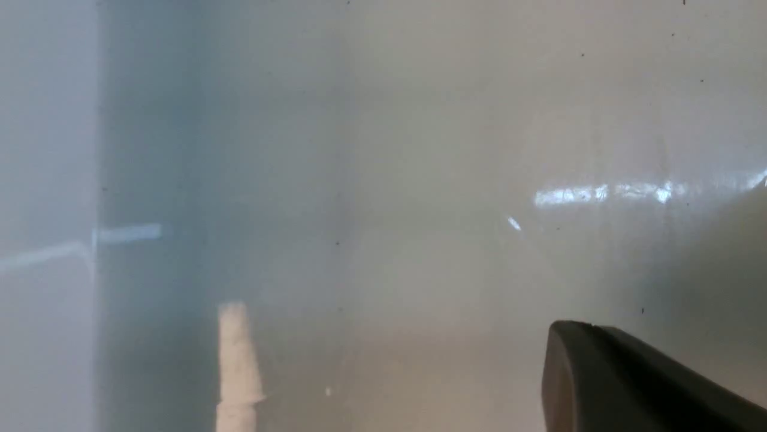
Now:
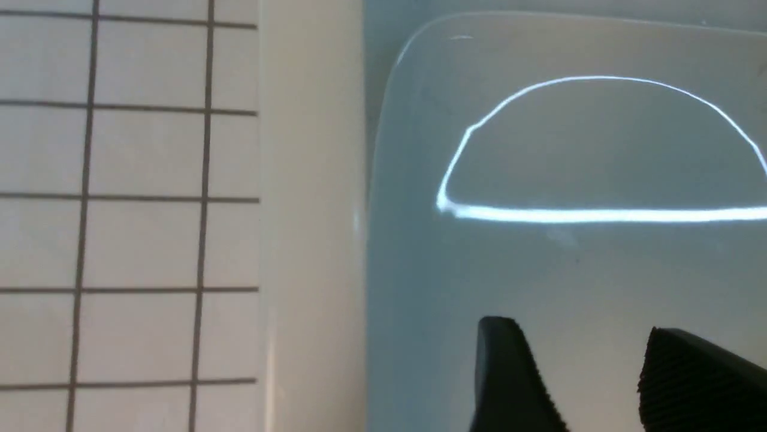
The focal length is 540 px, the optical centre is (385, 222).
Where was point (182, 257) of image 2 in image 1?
out of view
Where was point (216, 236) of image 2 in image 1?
out of view
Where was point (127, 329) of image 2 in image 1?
out of view
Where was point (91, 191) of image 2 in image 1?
out of view
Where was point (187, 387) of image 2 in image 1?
out of view
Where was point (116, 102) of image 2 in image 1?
out of view
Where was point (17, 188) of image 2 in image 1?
out of view
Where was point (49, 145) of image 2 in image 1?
out of view
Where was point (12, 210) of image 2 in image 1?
out of view
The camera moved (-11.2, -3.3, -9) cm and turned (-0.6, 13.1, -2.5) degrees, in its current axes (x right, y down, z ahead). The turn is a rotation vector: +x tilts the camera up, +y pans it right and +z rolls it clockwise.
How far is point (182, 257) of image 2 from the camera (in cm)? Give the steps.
Match in image 1: out of view, so can't triangulate
Depth ~ 23.0 cm
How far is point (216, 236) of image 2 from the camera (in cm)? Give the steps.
Match in image 1: out of view, so can't triangulate
Depth ~ 23.2 cm
